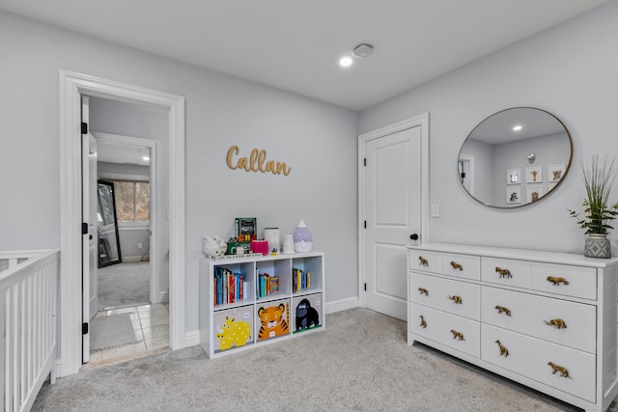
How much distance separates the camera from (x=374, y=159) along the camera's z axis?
3523 millimetres

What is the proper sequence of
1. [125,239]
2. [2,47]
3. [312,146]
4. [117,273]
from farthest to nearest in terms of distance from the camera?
[125,239] > [117,273] > [312,146] > [2,47]

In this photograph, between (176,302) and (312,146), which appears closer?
(176,302)

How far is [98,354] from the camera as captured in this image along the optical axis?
94.7 inches

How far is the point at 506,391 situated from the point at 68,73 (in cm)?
347

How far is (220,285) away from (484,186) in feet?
7.33

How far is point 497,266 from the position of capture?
202cm

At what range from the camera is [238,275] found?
2.62 m

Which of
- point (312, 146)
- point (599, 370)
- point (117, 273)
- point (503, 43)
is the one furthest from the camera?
point (117, 273)

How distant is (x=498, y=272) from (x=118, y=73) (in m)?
2.98

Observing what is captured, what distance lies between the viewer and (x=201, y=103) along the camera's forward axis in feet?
8.72

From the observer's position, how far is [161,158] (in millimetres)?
3934

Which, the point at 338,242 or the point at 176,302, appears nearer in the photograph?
the point at 176,302

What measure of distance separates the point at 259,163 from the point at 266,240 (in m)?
0.73

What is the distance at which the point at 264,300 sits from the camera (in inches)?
104

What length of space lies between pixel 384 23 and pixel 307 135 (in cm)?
141

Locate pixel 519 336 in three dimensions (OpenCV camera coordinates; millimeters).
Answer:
(1279, 794, 1909)

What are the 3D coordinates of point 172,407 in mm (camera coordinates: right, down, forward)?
(-771, 1139, 1771)

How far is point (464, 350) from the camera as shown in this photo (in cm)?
218

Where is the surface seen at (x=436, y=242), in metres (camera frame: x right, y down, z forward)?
(1.16, 0.33, 2.85)

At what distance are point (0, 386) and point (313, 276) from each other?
2.21 meters

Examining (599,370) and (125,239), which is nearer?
(599,370)

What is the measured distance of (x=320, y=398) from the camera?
1.87 meters
